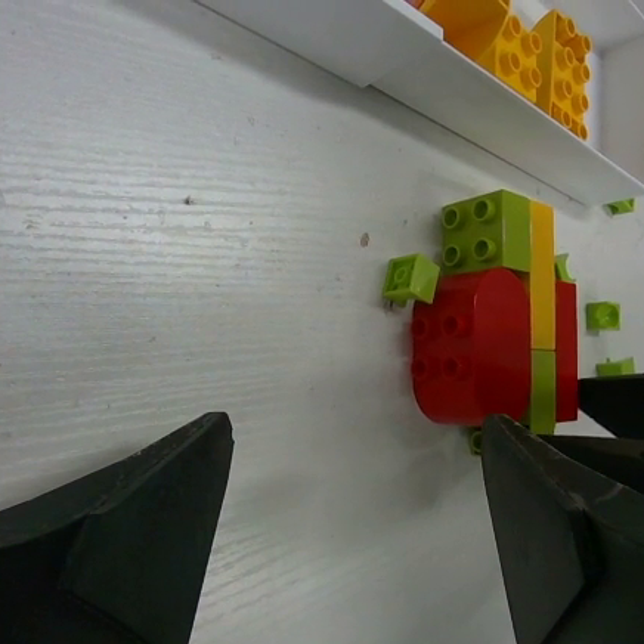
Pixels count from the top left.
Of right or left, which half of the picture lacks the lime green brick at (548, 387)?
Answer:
Left.
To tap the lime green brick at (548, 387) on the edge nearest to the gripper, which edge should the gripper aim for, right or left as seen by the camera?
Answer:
Left.
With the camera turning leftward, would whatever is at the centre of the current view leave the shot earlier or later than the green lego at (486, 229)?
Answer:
Later.
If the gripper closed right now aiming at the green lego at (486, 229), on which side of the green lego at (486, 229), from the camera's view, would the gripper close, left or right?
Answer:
Left.
